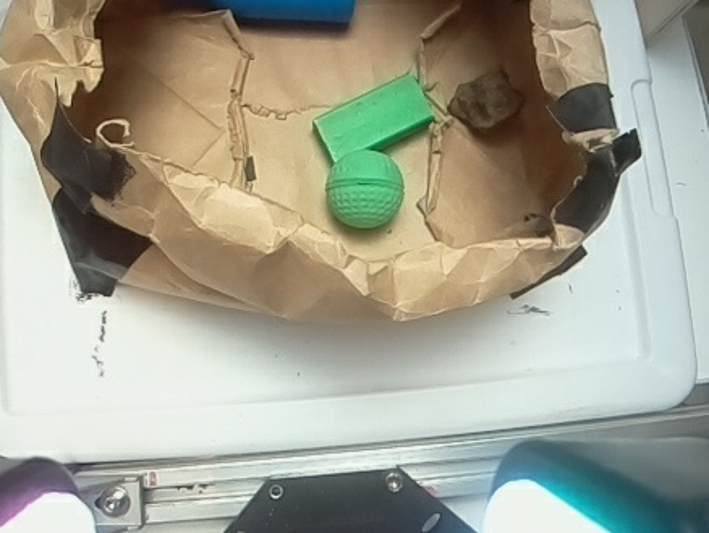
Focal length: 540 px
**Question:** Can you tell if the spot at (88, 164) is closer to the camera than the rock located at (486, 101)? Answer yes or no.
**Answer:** Yes.

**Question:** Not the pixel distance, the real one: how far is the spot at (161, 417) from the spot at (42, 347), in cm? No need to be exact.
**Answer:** The Euclidean distance from the spot at (161, 417) to the spot at (42, 347) measures 8 cm.

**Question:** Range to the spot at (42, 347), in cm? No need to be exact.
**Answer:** From the viewpoint of this photo, the spot at (42, 347) is 27 cm away.

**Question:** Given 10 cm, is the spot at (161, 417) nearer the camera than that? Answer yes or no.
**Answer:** No.

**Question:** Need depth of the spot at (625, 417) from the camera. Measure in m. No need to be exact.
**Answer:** From where the picture was taken, the spot at (625, 417) is about 0.31 m away.

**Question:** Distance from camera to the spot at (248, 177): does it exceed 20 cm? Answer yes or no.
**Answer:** Yes.

